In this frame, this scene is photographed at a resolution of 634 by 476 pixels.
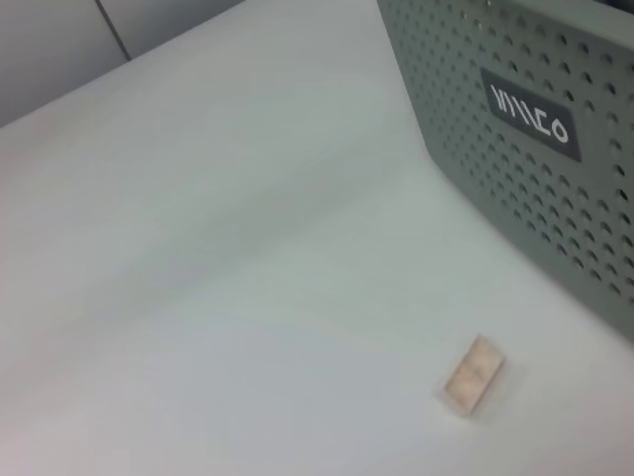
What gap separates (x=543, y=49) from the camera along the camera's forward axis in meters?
0.270

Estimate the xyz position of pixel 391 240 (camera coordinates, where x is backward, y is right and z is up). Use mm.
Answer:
(-437, 39, -1)

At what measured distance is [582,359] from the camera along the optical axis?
342mm

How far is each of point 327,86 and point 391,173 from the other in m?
0.126

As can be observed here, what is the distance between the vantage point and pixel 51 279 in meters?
0.523

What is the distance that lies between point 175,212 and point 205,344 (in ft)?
0.422

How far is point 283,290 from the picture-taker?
43.7cm

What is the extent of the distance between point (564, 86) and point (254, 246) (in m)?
0.239

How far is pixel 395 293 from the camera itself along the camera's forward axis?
0.408 m

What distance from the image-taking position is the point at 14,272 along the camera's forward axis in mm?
545

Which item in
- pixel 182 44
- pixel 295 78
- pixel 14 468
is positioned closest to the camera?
pixel 14 468

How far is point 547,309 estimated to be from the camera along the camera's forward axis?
367 mm

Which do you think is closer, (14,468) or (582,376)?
(582,376)

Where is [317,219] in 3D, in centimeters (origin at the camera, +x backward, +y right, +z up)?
(-47.3, 0.0, 1.1)

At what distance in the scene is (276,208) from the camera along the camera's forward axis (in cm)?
49.5

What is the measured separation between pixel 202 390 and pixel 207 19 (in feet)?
1.597

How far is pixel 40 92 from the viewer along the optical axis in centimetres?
78.6

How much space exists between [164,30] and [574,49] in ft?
1.970

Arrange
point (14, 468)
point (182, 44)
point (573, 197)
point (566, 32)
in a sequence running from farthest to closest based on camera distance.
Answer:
1. point (182, 44)
2. point (14, 468)
3. point (573, 197)
4. point (566, 32)

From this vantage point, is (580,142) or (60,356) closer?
(580,142)

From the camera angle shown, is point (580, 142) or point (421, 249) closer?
point (580, 142)

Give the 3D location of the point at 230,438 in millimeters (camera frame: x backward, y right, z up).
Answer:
(-375, -39, -91)

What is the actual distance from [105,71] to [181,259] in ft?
1.204
